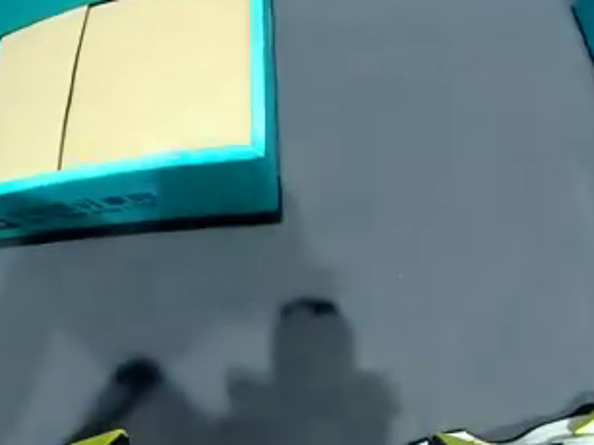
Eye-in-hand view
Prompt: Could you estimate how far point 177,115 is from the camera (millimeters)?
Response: 373 mm

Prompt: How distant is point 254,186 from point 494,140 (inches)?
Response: 9.8 in

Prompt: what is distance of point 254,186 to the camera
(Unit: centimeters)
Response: 27.8 cm

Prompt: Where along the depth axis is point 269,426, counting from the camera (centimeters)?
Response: 32.3 cm

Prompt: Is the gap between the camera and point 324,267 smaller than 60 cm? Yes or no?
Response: yes

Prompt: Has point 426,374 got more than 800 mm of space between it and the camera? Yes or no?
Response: no

